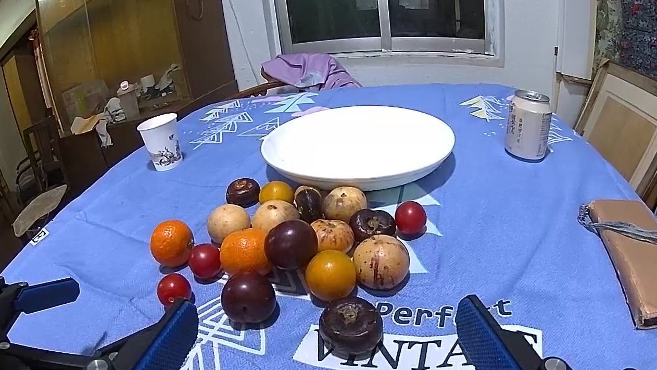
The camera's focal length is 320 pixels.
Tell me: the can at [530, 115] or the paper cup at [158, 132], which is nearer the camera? the can
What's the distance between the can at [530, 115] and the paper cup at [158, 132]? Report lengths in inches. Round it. 22 inches
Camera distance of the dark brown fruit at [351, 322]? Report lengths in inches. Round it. 8 inches
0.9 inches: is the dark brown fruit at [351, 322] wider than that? yes
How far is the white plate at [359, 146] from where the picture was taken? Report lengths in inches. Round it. 18 inches
